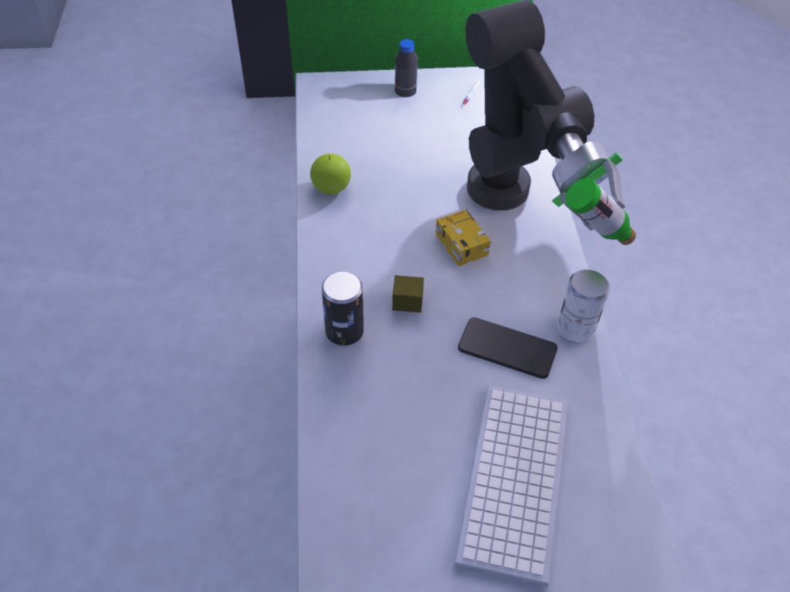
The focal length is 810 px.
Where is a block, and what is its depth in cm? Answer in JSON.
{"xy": [407, 294], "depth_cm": 138.5}
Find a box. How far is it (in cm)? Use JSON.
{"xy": [462, 237], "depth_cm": 147.6}
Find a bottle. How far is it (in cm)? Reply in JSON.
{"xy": [599, 211], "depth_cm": 124.7}
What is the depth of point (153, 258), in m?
2.723
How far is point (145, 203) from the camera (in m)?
2.889
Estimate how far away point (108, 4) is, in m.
3.697
